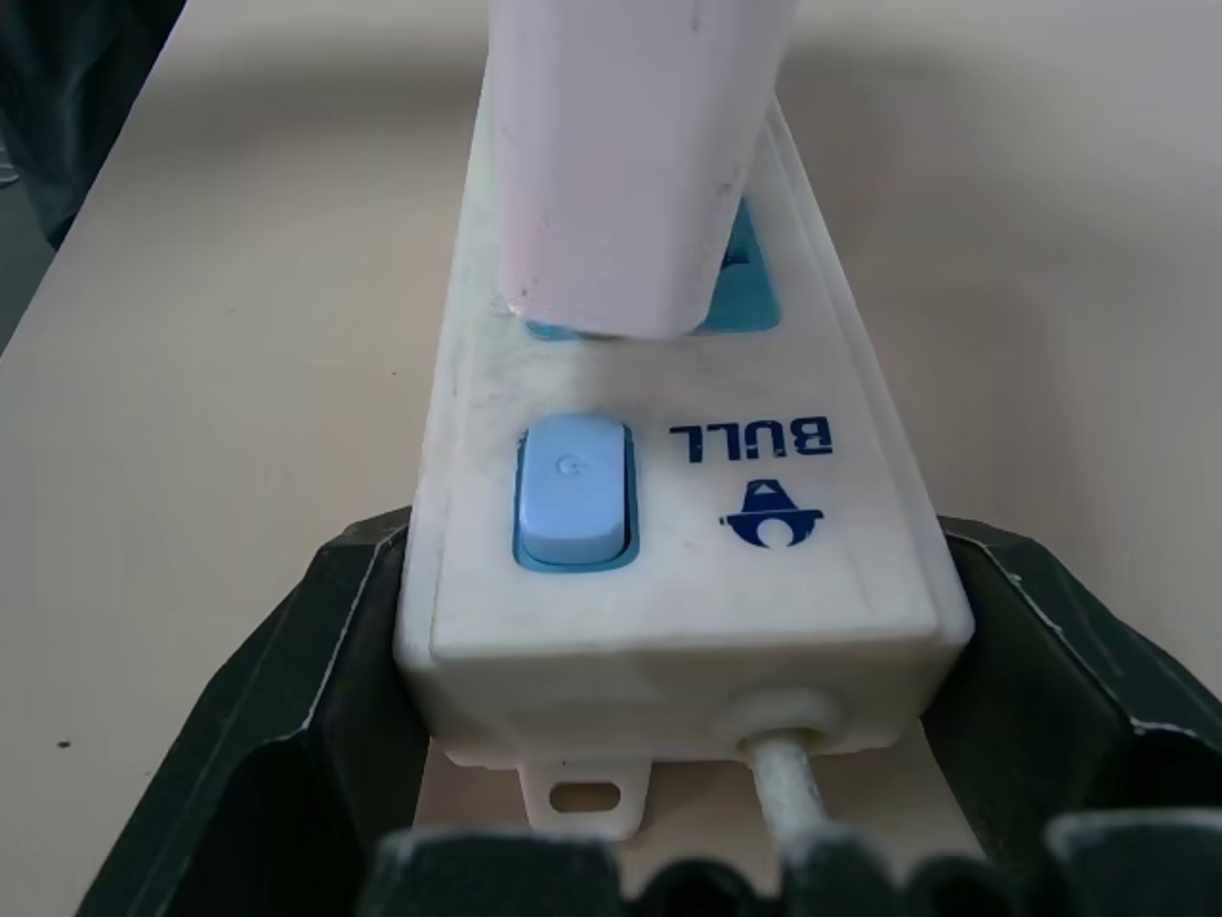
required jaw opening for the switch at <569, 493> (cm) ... 1
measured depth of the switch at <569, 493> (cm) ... 8
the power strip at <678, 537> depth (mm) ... 76
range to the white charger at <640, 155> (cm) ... 7
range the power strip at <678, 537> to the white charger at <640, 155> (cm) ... 4
